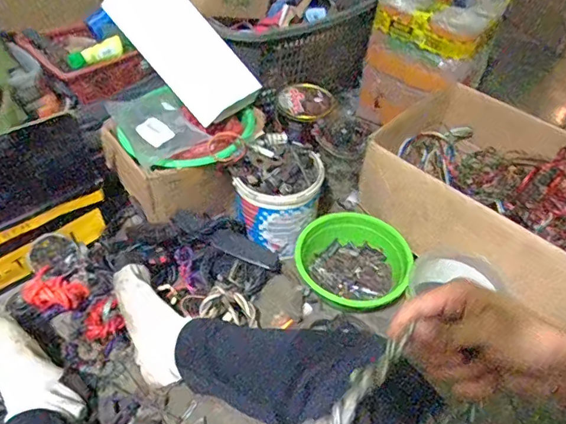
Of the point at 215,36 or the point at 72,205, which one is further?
the point at 215,36

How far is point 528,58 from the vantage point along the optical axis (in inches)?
55.83

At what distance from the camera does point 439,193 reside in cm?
82.5

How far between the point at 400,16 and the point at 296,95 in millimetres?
312

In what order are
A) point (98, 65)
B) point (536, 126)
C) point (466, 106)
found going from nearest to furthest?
1. point (98, 65)
2. point (536, 126)
3. point (466, 106)

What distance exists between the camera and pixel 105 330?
78.9cm

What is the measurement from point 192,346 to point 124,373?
155 millimetres

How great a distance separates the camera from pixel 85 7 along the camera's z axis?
105.3 centimetres

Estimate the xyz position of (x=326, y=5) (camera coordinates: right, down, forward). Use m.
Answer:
(0.121, -0.575, 1.240)

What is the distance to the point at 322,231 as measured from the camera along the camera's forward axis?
962 millimetres

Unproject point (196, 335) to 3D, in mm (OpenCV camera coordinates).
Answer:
(-142, 202, 731)

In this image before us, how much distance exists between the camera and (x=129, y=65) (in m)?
0.94

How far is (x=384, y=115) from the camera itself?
1.28 m

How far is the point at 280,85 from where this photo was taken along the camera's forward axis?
44.28 inches

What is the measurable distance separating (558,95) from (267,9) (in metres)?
1.04

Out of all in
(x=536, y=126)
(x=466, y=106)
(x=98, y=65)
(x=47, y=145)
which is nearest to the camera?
(x=47, y=145)

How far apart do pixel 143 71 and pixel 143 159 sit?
218 mm

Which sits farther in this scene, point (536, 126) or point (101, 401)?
point (536, 126)

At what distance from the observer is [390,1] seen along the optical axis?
1.08 meters

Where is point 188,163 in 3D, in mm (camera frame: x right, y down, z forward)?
(-181, -94, 857)

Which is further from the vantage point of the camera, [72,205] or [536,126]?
[536,126]

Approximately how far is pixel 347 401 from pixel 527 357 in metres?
0.13

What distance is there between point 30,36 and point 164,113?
1.249 ft
